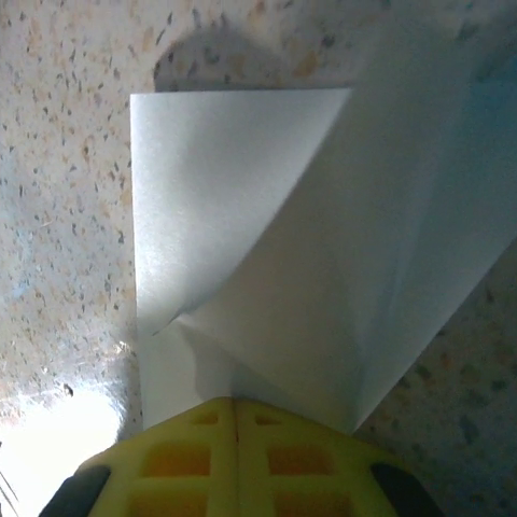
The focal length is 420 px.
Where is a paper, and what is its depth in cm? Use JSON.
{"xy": [316, 226], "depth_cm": 7.0}
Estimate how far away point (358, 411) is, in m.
0.074
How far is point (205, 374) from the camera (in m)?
0.096
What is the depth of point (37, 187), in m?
0.136
